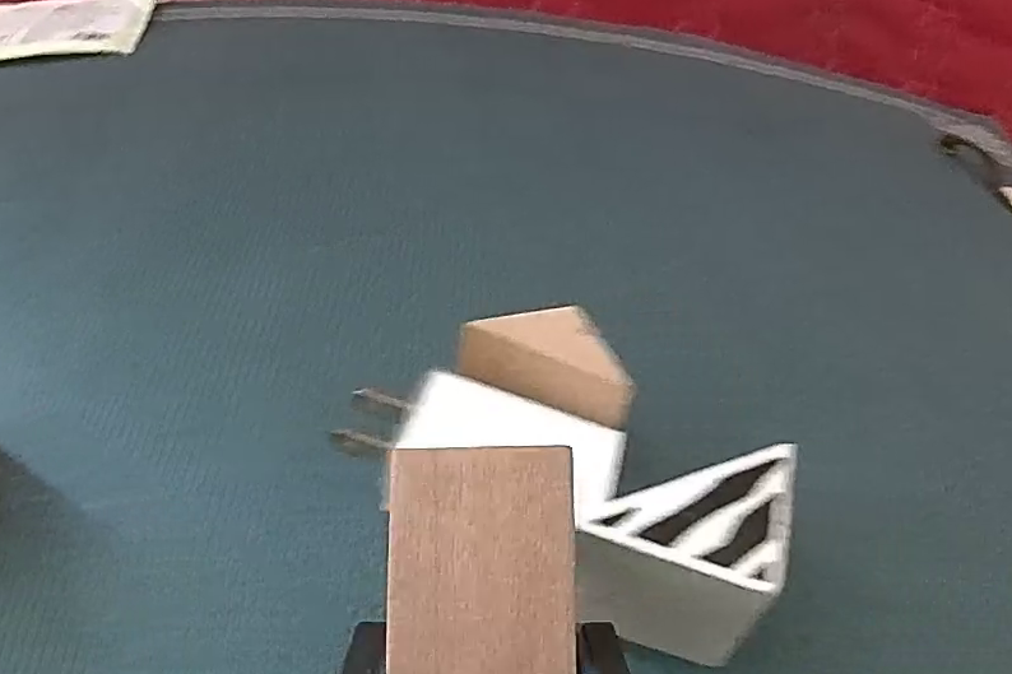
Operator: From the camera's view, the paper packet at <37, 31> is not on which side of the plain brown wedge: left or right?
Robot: Right
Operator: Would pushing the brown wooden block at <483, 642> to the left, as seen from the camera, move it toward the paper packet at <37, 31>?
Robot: Yes
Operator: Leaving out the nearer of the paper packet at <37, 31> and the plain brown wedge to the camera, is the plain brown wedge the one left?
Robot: No
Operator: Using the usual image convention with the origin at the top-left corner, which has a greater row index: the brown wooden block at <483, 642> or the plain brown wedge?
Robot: The brown wooden block
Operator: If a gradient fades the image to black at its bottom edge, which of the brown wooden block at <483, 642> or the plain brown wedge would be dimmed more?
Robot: The brown wooden block
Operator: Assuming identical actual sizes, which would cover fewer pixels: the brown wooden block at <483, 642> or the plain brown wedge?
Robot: The plain brown wedge
